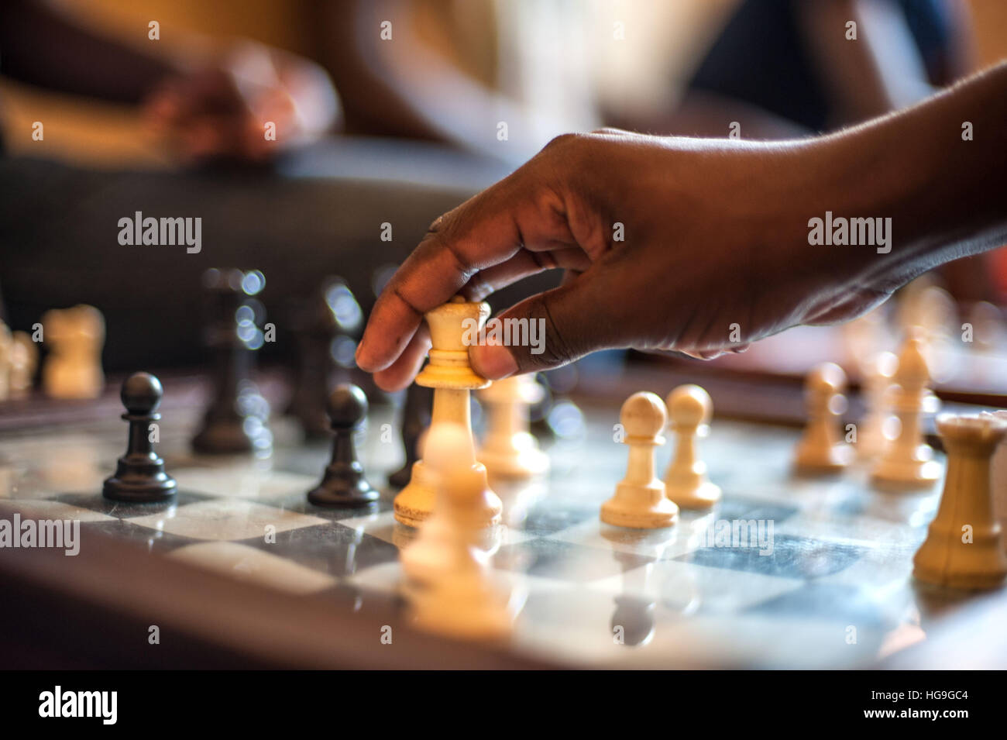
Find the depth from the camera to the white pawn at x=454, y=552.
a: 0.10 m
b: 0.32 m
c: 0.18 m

b

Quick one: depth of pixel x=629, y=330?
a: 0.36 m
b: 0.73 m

a

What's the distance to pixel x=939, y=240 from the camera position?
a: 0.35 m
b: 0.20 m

a

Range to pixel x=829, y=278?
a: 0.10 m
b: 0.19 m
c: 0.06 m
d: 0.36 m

d

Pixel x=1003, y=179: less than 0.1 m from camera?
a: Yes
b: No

b

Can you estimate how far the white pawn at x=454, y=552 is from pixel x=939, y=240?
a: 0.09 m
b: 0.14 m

b

